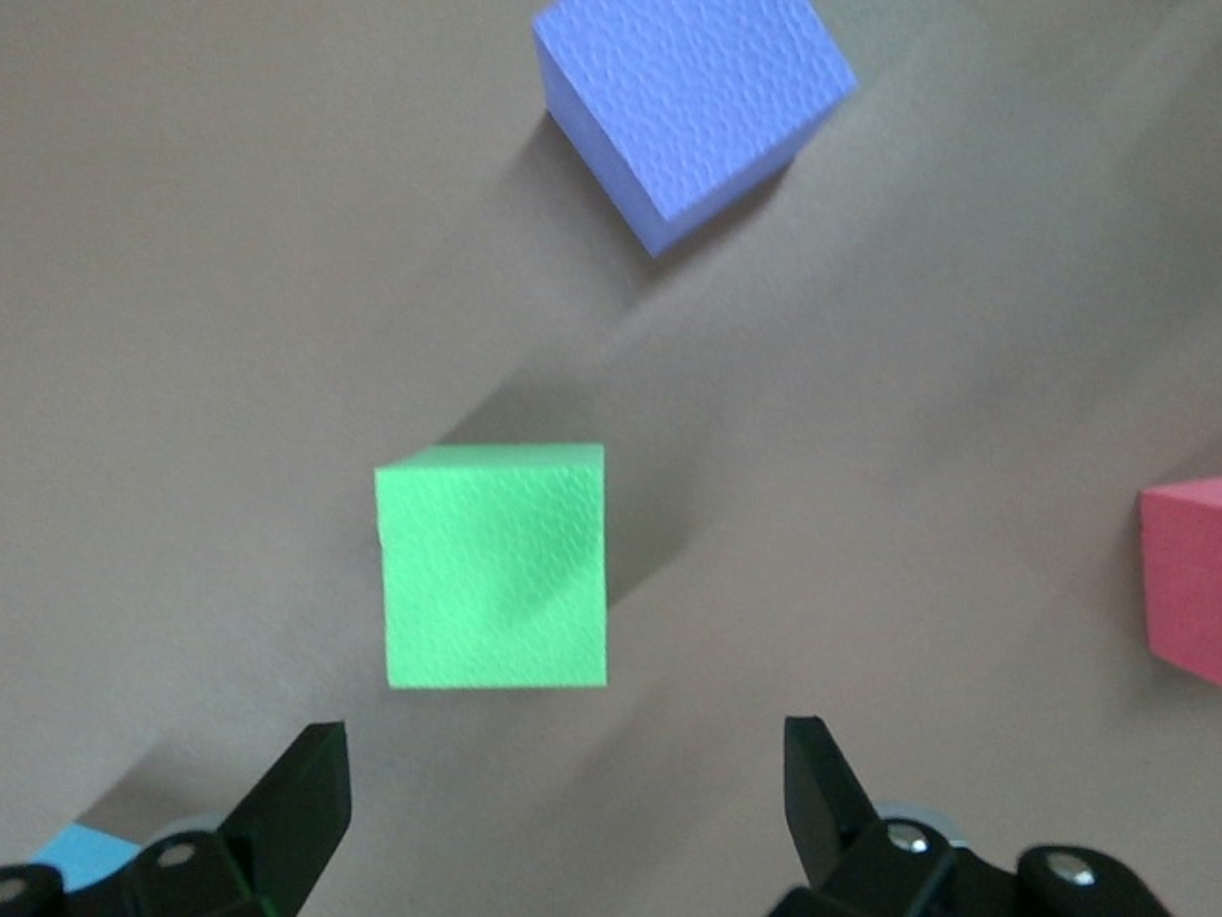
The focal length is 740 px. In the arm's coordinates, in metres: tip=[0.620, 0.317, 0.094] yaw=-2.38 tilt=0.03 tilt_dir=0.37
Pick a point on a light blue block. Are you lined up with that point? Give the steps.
Light blue block: pixel (86, 854)
Going straight down, the gripper lands at: (578, 665)
Offset right in the picture ~ -0.180 m
Offset up in the picture ~ -0.088 m
Picture right, in the arm's axes = (cos(yaw), sin(yaw)) = (cos(-2.38), sin(-2.38)) = (-0.724, -0.690)
Picture up, in the arm's axes = (-sin(yaw), cos(yaw)) = (0.690, -0.724)
Move = offset right * picture right + offset up * picture up = -0.180 * (-0.724, -0.690) + (-0.088) * (0.690, -0.724) = (0.070, 0.188) m
New position = tip + move = (0.620, 0.317) + (0.070, 0.188) = (0.690, 0.505) m
Length of the move = sqrt(0.070**2 + 0.188**2) = 0.201 m
Lined up (within 0.02 m)? 0.201 >= 0.02, so no
